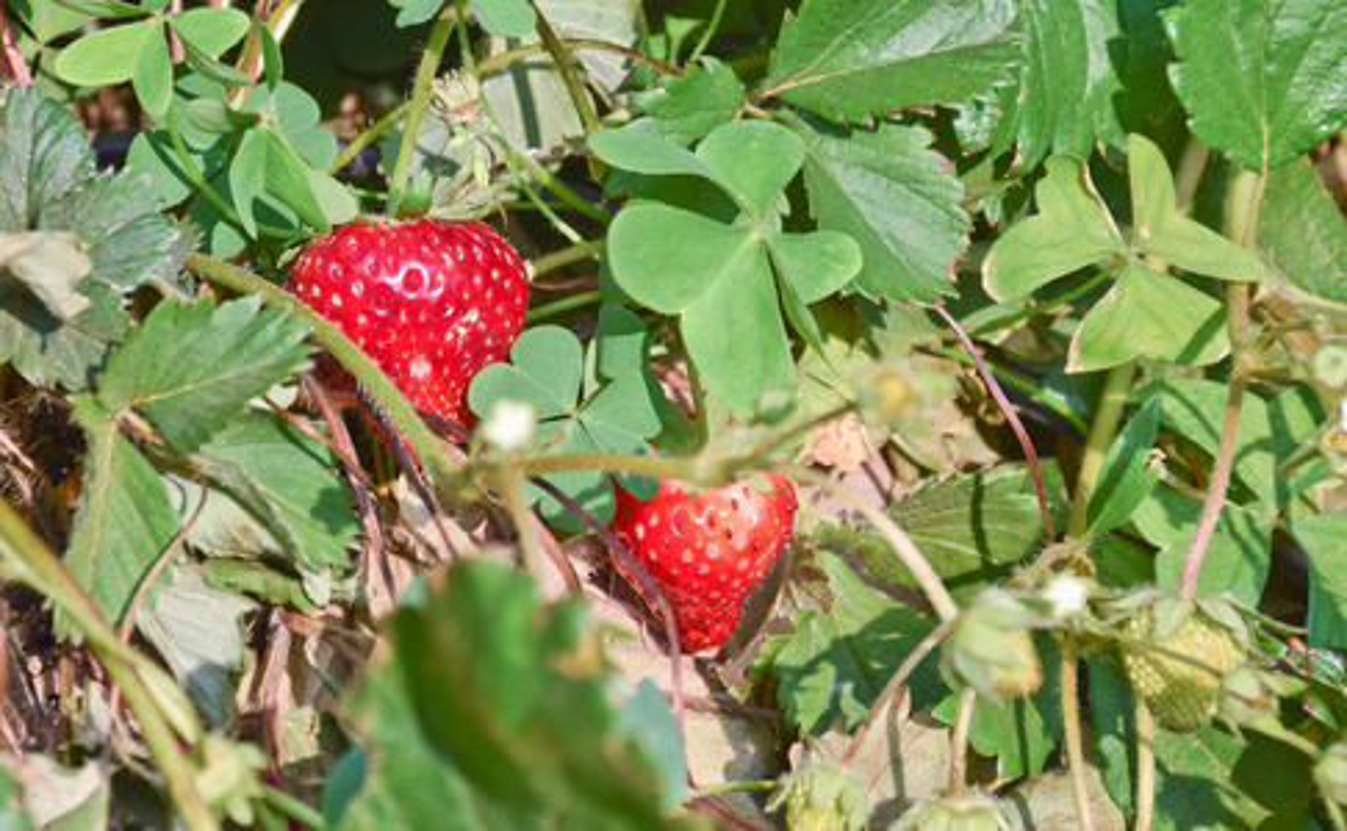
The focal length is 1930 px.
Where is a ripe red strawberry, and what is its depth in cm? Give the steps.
Position in the image: (419, 300)
Edges: (300, 253), (514, 342)
Span in the image = sqrt((514 - 300)**2 + (342 - 253)**2) = 232 px
Actual span ~ 3.3 cm
Depth = focal length * actual span / span in the image = 1930 * 3.3 / 232 = 27.5 cm
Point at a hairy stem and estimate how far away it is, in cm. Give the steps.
Position in the image: (1240, 375)
Edges: (1190, 596), (1256, 175)
Span in the image = sqrt((1256 - 1190)**2 + (596 - 175)**2) = 426 px
Actual span ~ 6.7 cm
Depth = focal length * actual span / span in the image = 1930 * 6.7 / 426 = 30.4 cm
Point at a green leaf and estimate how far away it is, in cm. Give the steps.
Position in the image: (115, 516)
Edges: (106, 411), (120, 621)
Span in the image = sqrt((120 - 106)**2 + (621 - 411)**2) = 210 px
Actual span ~ 2.7 cm
Depth = focal length * actual span / span in the image = 1930 * 2.7 / 210 = 24.8 cm
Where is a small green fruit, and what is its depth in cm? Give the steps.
Position in the image: (1179, 666)
Edges: (1173, 605), (1187, 729)
Span in the image = sqrt((1187 - 1173)**2 + (729 - 605)**2) = 125 px
Actual span ~ 1.7 cm
Depth = focal length * actual span / span in the image = 1930 * 1.7 / 125 = 26.2 cm
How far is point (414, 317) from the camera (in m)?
0.276
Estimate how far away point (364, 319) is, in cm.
27.4
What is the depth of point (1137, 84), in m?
0.305
